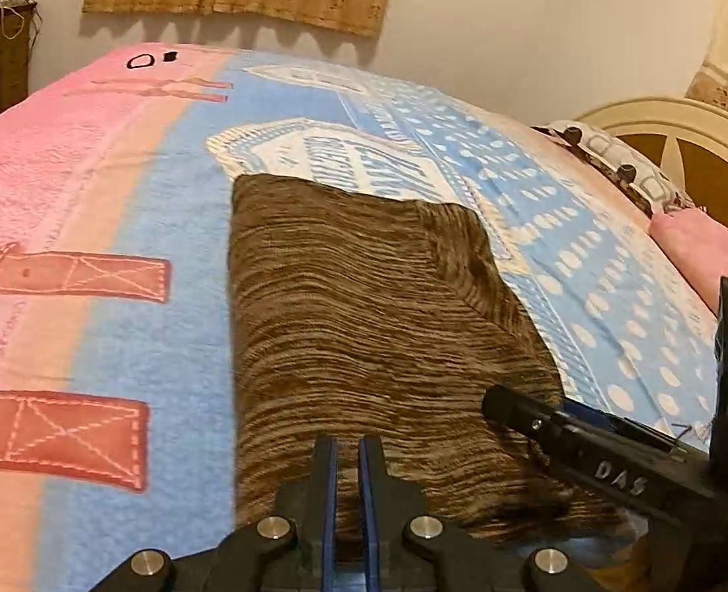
> How far is the point at (565, 309) from where the picture was taken? Tell me briefly.
36.7 centimeters.
> Give the depth of the point at (249, 328) relative to the camera. Tell me briefly.
Roughly 18.5 centimeters from the viewpoint.
> Please give distance of the point at (269, 454) from the point at (632, 180). Tell me briefly.
Roughly 134.4 centimeters.
> Figure out whether the point at (660, 452) or the point at (471, 391) is nearer the camera. Answer in a sentence.
It's the point at (660, 452).
> Does the point at (654, 327) fall at a range of less than 20 centimeters from the camera?
No
> If you measured from the camera, would the point at (632, 180) or the point at (269, 454) be closer? Answer in a sentence.
The point at (269, 454) is closest.
> What is the direct line distance between the point at (565, 309) and the point at (249, 328)? Answer in a sentence.
I get 31.1 centimeters.
